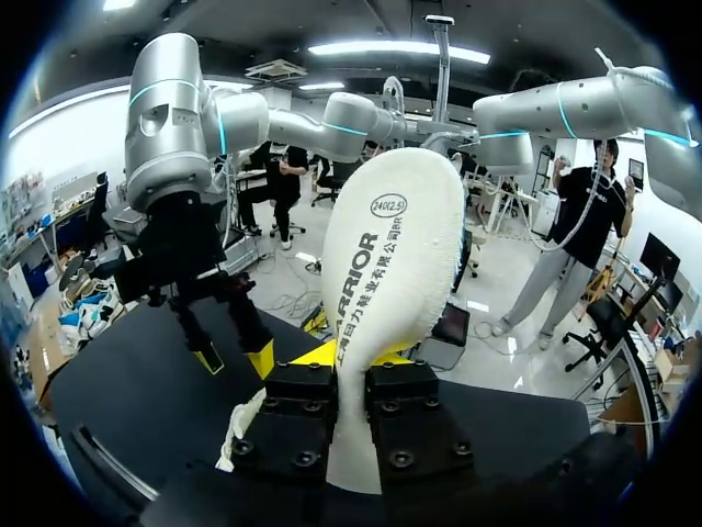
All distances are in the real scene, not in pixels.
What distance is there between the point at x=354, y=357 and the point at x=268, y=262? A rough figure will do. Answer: around 2193 mm
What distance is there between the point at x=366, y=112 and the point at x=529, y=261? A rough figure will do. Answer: around 3279 mm
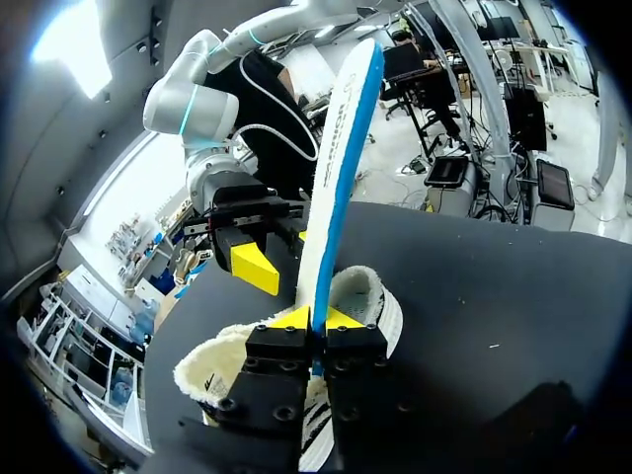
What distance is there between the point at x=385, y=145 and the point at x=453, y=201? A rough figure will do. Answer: around 1751 mm
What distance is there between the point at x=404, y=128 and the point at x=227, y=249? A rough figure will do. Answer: around 2919 mm
